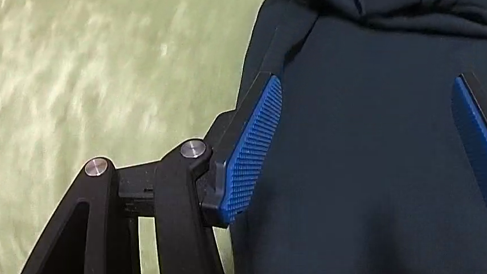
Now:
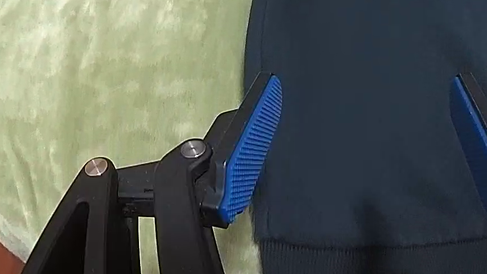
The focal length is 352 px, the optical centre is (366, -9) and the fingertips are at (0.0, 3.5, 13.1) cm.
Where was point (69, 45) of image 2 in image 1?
[60, 149]
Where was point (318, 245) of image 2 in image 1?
out of view
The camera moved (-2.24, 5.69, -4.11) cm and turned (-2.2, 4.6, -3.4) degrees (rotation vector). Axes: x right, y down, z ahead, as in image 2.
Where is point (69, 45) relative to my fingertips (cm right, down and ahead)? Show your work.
In image 1: (60, 149)
Lens distortion: too large to triangulate
Estimated depth ~ 19.1 cm
Right of the camera ~ -22.3 cm
Down from the camera ~ 4.1 cm
Offset = (right, down, depth) - fingertips = (-22.3, 4.1, 19.1) - (0.0, 3.5, 13.1) = (-22.3, 0.6, 6.0) cm
Between the fingers? no
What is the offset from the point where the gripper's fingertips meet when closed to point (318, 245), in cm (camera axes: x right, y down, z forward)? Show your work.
In image 1: out of view, so can't triangulate
Estimated depth ~ 14.3 cm
Right of the camera ~ -2.4 cm
Down from the camera ~ 12.9 cm
Offset = (right, down, depth) - fingertips = (-2.4, 12.9, 14.3) - (0.0, 3.5, 13.1) = (-2.4, 9.4, 1.2) cm
Between the fingers? no
